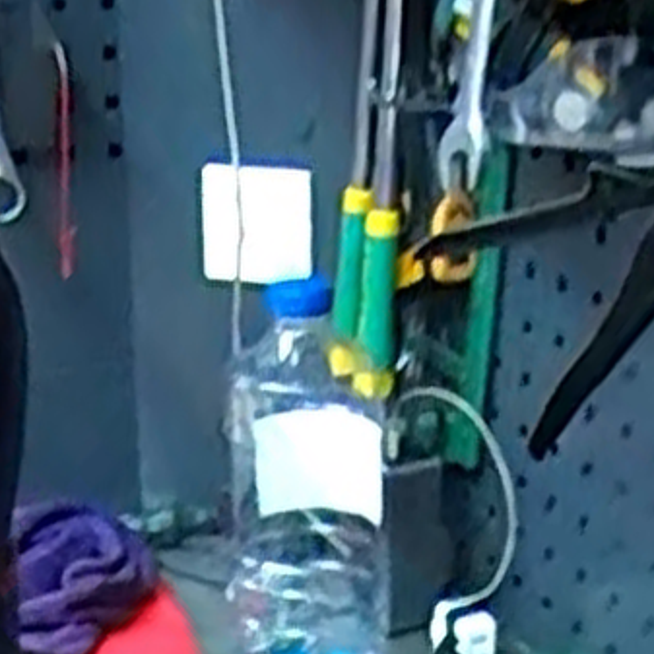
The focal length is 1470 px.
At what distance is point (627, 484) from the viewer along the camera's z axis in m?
0.87

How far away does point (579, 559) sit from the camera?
921 millimetres

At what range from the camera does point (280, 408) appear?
85.6 centimetres

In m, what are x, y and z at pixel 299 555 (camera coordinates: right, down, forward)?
(-0.019, 0.157, 0.998)

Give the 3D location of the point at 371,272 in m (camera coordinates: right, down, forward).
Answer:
(0.030, -0.035, 0.979)

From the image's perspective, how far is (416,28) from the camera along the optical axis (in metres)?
0.92

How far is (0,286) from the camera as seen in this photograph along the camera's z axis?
0.883ft

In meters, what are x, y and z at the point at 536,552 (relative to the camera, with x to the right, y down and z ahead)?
(0.137, 0.147, 0.950)

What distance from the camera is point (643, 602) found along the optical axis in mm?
871

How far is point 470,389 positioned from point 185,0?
1.106ft

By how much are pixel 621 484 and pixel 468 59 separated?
0.27m

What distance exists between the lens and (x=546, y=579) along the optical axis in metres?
0.95

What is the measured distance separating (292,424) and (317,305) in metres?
0.07

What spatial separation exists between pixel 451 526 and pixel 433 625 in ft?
0.25

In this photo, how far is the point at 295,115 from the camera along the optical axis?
106.1 cm

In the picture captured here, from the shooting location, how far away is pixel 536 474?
0.94 metres
